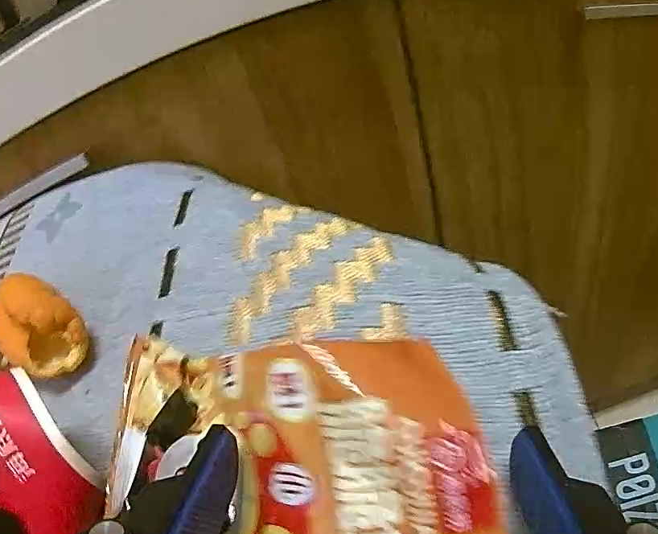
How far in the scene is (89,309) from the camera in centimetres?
20.6

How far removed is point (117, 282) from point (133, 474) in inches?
4.45

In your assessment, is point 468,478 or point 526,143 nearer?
point 468,478

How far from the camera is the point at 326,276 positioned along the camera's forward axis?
0.578ft

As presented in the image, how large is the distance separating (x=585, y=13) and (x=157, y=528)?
37.0 cm

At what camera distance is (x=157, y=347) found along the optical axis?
0.453ft

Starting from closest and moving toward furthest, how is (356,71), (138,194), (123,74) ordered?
(138,194)
(123,74)
(356,71)

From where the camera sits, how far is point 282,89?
1.032 feet

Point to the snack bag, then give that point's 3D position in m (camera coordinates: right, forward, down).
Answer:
(347, 493), at (0.004, 0.110, 0.054)

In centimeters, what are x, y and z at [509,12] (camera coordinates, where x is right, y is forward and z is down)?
(11.6, 28.7, -17.5)

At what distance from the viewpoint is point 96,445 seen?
155 mm

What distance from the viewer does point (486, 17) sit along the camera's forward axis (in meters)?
0.29

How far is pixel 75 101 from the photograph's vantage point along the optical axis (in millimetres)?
287

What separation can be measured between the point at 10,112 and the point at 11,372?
0.23m

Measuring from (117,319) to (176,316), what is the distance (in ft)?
0.11

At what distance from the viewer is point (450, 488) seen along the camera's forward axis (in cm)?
10.8

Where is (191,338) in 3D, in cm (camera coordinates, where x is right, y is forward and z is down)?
(-5.0, 17.3, 2.5)

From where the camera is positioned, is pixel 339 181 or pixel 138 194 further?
pixel 339 181
